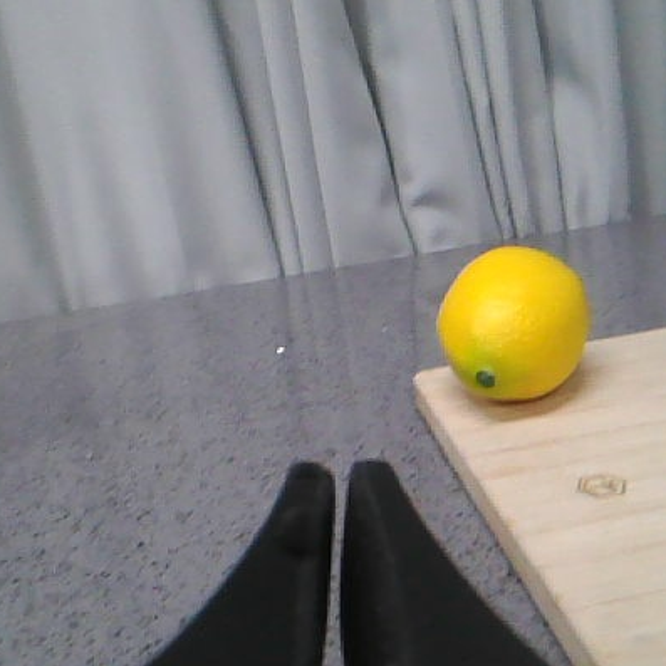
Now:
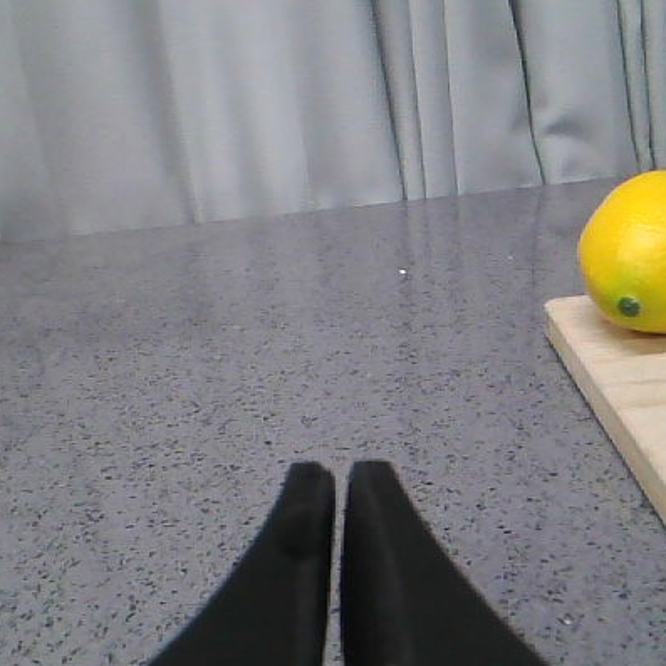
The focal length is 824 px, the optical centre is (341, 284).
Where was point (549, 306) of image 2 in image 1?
[417, 378]
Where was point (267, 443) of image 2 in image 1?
[140, 545]
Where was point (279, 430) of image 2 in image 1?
[153, 529]
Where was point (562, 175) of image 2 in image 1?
[432, 244]
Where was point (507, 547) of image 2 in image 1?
hidden
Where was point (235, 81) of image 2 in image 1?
[104, 167]
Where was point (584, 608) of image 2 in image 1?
out of view
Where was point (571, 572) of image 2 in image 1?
hidden
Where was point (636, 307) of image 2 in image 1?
[492, 379]
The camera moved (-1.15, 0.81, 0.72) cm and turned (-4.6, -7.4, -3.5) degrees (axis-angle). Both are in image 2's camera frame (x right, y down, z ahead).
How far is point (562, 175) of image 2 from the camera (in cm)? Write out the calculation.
In image 1: (432, 244)
Lens distortion: small
Without the rotation = (432, 244) rotated by (4.6, 7.4, 3.5) degrees = (547, 185)
Disparity in x = 547 − 562 = -15 px
Pixels from centre = 547 − 341 = 206 px
Depth = (focal length × move right − pixels from centre × move ahead) / disparity = (824 × (-1.15) − 206 × 0.72) / (-15) = (-947.6 − 148.32) / (-15) = -1095.92 / (-15) = 73.1 cm
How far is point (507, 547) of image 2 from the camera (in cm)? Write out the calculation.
In image 1: hidden, so can't triangulate
Depth ≈ 27.3 cm
